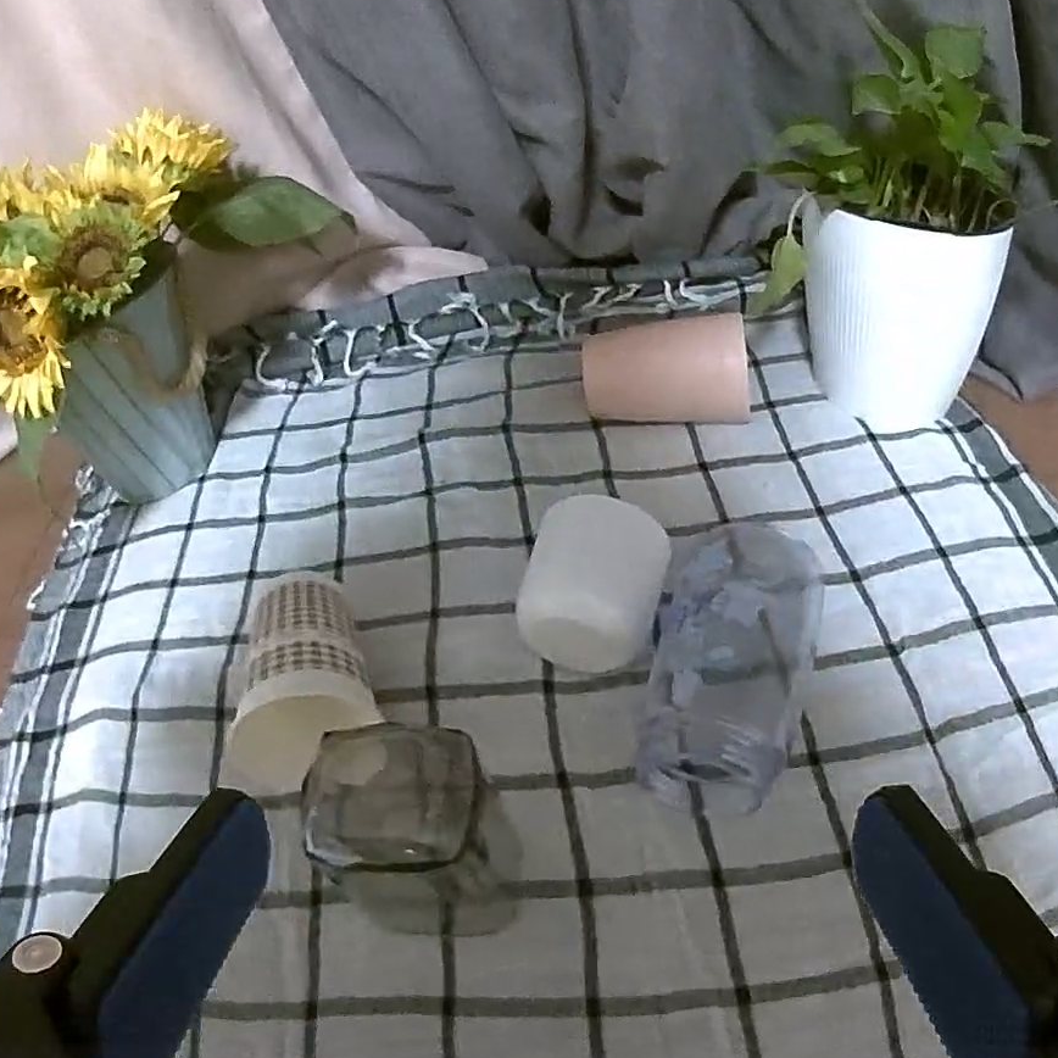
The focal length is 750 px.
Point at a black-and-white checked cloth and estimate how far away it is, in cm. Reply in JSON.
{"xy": [671, 967], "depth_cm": 27.3}
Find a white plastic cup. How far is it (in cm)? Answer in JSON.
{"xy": [594, 578], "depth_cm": 34.1}
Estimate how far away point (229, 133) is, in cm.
44.8
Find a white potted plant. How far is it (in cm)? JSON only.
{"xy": [901, 310], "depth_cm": 40.2}
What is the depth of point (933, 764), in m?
0.31
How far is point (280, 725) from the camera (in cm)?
31.2
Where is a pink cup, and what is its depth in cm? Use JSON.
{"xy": [667, 373], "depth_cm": 46.3}
